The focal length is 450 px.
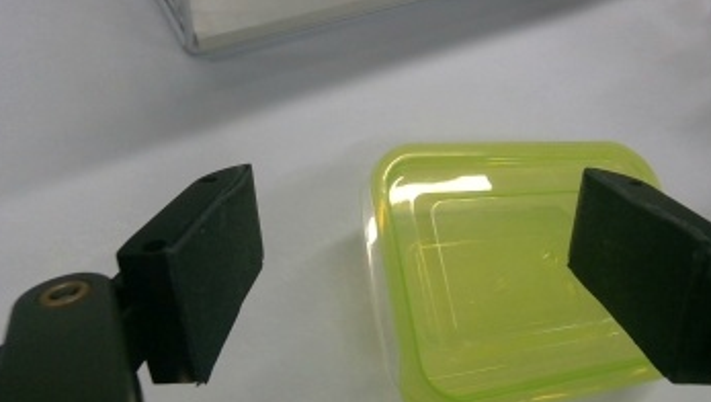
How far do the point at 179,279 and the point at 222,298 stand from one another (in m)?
0.02

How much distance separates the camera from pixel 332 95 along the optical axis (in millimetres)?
255

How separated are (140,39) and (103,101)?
43mm

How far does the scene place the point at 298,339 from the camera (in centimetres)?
19.4

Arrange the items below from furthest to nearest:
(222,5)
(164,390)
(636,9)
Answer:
(636,9) → (222,5) → (164,390)

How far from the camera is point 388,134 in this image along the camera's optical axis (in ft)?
0.83

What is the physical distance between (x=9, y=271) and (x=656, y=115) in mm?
390

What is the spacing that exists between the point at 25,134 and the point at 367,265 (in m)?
0.17

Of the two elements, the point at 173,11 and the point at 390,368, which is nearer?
the point at 390,368

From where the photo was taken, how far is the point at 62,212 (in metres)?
0.20

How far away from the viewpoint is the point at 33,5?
9.35 inches

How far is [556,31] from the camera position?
0.33 m

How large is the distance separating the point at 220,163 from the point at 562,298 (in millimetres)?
185

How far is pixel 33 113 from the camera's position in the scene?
21.2cm

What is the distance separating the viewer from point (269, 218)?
0.705 feet

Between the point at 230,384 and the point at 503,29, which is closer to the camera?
the point at 230,384

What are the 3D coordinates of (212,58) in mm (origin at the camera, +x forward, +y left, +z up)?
(248, 78, 78)

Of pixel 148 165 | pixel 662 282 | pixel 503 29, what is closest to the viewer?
pixel 662 282

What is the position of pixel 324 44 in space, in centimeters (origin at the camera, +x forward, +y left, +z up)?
(27.1, 1.8, 9.5)

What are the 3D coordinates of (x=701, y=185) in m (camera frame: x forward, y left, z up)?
(0.290, -0.240, 0.011)

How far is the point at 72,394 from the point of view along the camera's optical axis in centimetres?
5.3

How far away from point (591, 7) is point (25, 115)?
1.282ft

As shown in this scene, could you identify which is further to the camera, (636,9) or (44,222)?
(636,9)
